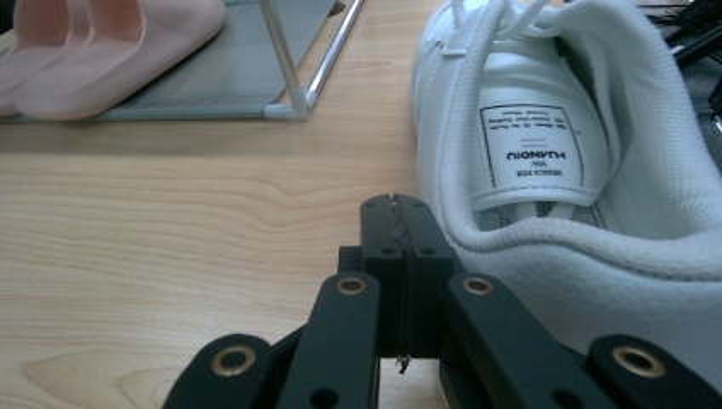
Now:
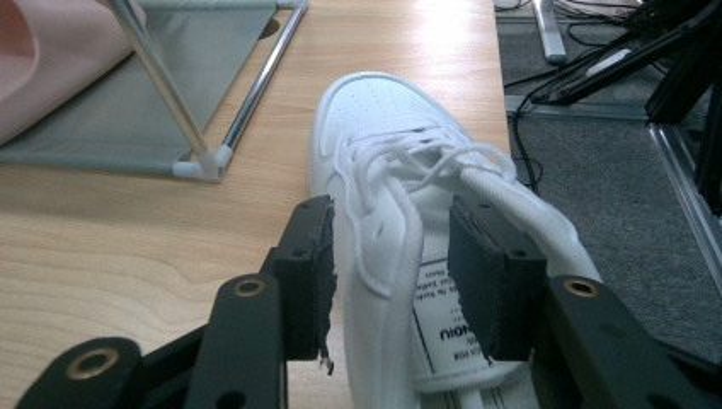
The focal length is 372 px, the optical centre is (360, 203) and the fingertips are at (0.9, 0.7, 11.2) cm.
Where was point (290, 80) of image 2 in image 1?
[361, 43]
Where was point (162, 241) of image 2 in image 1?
[259, 166]
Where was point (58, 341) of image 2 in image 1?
[175, 243]
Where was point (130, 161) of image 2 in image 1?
[225, 106]
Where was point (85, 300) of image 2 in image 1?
[196, 213]
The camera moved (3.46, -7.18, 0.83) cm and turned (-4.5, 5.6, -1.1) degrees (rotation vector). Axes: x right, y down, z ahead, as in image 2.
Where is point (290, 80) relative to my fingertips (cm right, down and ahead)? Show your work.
In image 1: (361, 43)
Lens distortion: small
Without the rotation = (361, 43) rotated by (4.5, -5.6, 1.1) degrees = (327, 6)
Parallax in y = 6 - 80 = -74 px
Pixels from centre = 6 - 203 = -197 px
Depth = (focal length * move down - pixels from centre * move ahead) / parallax = (372 * (-7.18) - (-197) * 0.83) / (-74) = (-2670.96 - (-163.51)) / (-74) = -2507.45 / (-74) = 33.9 cm
Right of the camera = (x - centre x) * depth / focal length = (290 - 360) * 33.9 / 372 = -6.4 cm
Down from the camera = (y - centre y) * depth / focal length = (80 - 203) * 33.9 / 372 = -11.2 cm
Offset = (right, down, depth) - fingertips = (-6.4, -11.2, 33.9) - (0.9, 0.7, 11.2) = (-7.3, -11.9, 22.7) cm
Would closing now pinch that exact spot? no
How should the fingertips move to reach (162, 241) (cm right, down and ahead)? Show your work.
In image 1: (259, 166)
Lens distortion: small
Without the rotation = (259, 166) rotated by (4.5, -5.6, 1.1) degrees = (218, 132)
Parallax in y = 132 - 241 = -109 px
Pixels from centre = 132 - 203 = -71 px
Depth = (focal length * move down - pixels from centre * move ahead) / parallax = (372 * (-7.18) - (-71) * 0.83) / (-109) = (-2670.96 - (-58.93)) / (-109) = -2612.03 / (-109) = 24.0 cm
Right of the camera = (x - centre x) * depth / focal length = (162 - 360) * 24.0 / 372 = -12.8 cm
Down from the camera = (y - centre y) * depth / focal length = (241 - 203) * 24.0 / 372 = 2.5 cm
Offset = (right, down, depth) - fingertips = (-12.8, 2.5, 24.0) - (0.9, 0.7, 11.2) = (-13.7, 1.8, 12.8) cm
Would closing now pinch that exact spot? no
